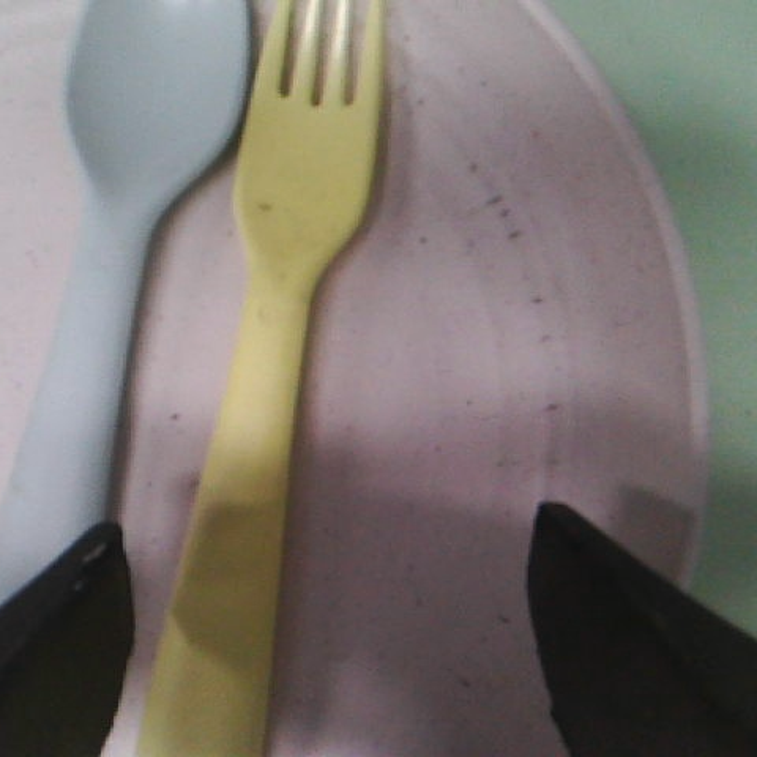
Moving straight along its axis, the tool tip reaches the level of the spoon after 6 centimeters.
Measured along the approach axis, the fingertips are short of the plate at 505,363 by 4 centimeters.
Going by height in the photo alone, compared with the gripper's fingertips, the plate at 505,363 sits higher.
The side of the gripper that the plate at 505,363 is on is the right.
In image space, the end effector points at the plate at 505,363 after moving up.
